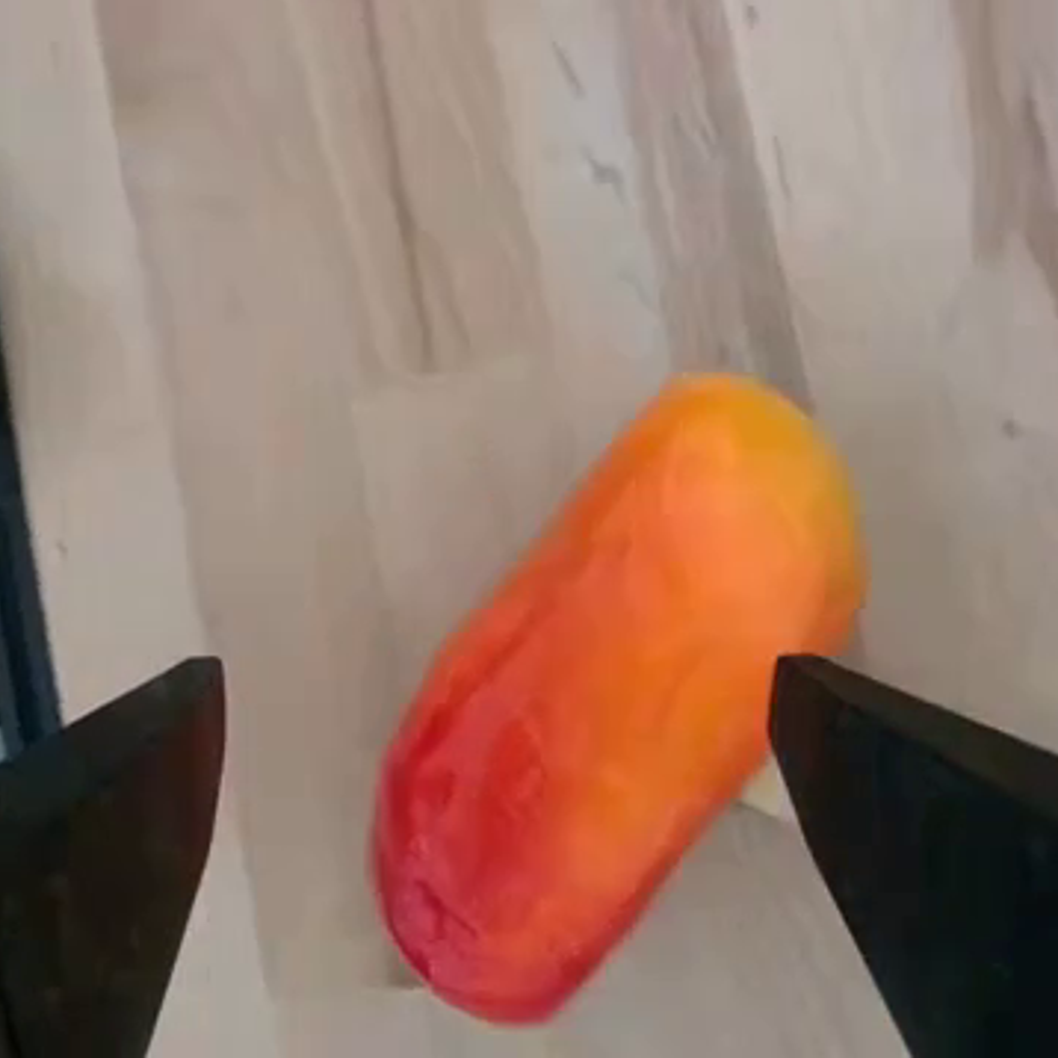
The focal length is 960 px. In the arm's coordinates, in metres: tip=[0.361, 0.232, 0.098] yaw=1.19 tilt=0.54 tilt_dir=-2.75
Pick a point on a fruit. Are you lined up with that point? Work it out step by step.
Fruit: at (580, 743)
Where the gripper would land: (578, 654)
Error right in the image: about 0.001 m
Error up in the image: about -0.013 m
Image right, in the arm's axes = (cos(yaw), sin(yaw)) = (cos(1.19), sin(1.19)) = (0.372, 0.928)
Image up, in the arm's axes = (-sin(yaw), cos(yaw)) = (-0.928, 0.372)
Move = error right * image right + error up * image up = 0.001 * (0.372, 0.928) + (-0.013) * (-0.928, 0.372) = (0.012, -0.004) m
Target = tip + move = (0.361, 0.232) + (0.012, -0.004) = (0.373, 0.228) m
Distance to move = sqrt(0.012^2 + (-0.004)^2) = 0.013 m
Lined up (within 0.02 m)? 0.013 < 0.02, so yes
